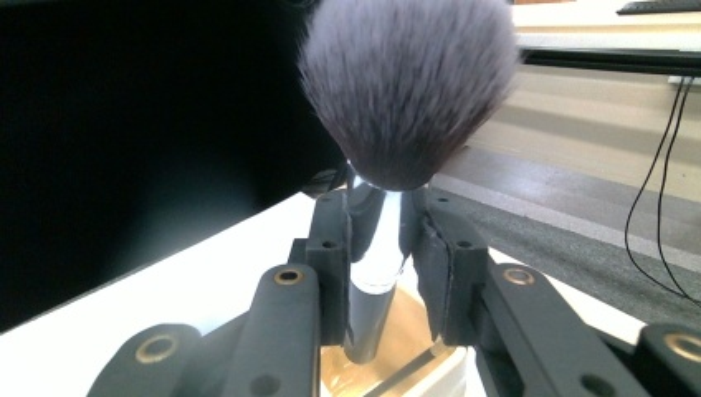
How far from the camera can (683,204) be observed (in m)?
1.103

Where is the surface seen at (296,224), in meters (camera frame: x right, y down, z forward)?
(-0.072, 0.036, 0.489)

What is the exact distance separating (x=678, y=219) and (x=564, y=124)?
45.0 cm

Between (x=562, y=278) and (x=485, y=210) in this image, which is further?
(x=485, y=210)

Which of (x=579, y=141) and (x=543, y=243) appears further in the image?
(x=543, y=243)

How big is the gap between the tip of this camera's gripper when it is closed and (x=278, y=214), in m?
0.421

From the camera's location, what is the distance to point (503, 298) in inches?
2.55

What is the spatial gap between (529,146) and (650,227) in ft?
1.545

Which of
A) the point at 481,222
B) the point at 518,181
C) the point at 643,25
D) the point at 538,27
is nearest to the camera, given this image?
the point at 643,25

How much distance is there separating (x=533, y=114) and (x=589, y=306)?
1145mm

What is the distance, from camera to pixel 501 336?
0.063m

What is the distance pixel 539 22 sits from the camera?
1190 millimetres

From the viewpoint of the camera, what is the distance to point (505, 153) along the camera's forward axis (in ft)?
4.806

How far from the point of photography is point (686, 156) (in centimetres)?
102.7

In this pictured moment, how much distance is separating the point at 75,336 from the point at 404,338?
349mm

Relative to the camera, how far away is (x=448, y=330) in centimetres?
8.1

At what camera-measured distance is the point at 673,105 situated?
0.995 metres

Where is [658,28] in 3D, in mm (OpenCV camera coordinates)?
(813, -444, 940)

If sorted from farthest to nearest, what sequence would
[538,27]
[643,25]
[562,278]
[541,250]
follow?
[541,250] > [562,278] > [538,27] > [643,25]

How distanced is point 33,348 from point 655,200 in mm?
1519

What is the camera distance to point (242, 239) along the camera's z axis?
47.9 centimetres

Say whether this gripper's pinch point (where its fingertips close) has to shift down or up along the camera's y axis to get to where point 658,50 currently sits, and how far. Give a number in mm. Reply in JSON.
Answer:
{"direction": "up", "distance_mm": 300}

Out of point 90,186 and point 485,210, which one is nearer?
point 90,186

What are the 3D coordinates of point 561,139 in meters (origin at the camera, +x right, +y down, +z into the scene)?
(0.751, -0.205, 1.268)

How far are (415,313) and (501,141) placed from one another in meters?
1.390

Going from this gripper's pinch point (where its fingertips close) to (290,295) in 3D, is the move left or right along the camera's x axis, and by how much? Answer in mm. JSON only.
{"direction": "left", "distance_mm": 19}

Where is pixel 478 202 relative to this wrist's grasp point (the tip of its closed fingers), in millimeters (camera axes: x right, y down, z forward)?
(585, 16, 1543)
